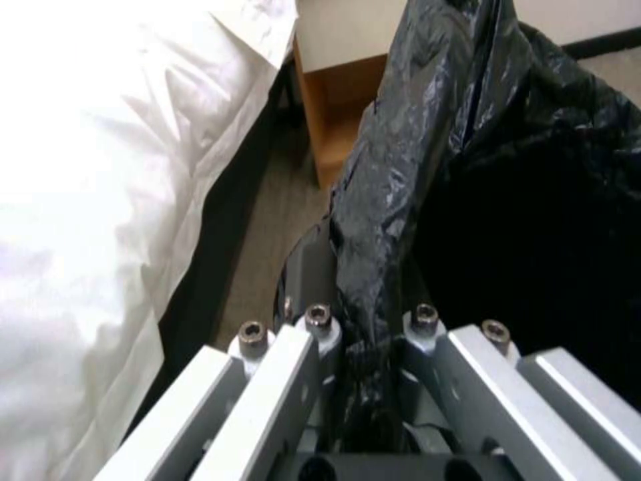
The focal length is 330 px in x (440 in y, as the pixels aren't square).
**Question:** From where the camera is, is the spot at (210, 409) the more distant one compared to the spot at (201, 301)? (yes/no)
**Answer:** No

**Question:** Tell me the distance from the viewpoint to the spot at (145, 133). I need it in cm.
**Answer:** 34.3

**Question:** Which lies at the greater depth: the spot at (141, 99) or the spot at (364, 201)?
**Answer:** spot at (141, 99)

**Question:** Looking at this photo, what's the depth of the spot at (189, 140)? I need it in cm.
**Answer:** 43.4

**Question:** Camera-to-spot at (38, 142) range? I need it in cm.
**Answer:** 24.5

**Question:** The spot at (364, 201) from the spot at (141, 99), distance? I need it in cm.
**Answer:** 33.5

